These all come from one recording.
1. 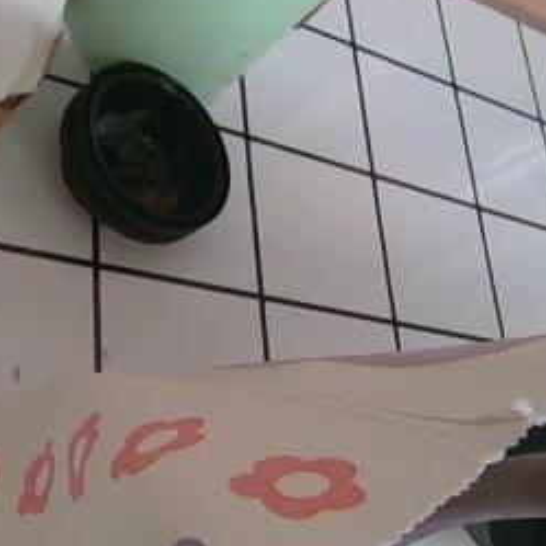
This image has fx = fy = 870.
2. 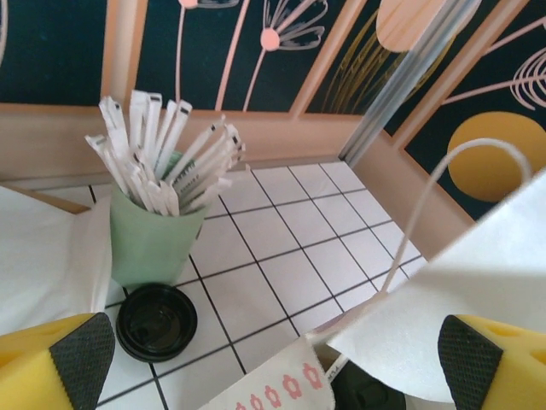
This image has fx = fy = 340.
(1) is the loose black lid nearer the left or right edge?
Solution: left
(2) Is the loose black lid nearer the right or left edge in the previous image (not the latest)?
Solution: left
